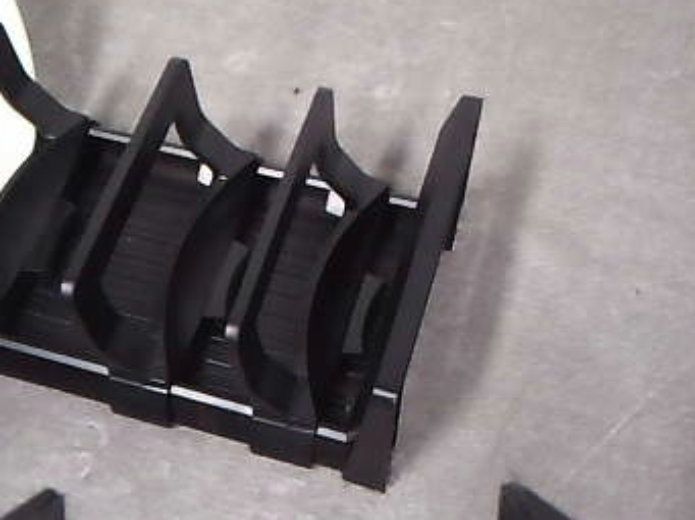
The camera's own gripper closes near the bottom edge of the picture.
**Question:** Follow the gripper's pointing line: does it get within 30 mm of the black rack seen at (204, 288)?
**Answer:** No

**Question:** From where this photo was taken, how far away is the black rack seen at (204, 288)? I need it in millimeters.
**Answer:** 354 mm

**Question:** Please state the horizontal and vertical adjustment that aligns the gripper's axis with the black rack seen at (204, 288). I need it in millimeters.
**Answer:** 28 mm left / 53 mm down

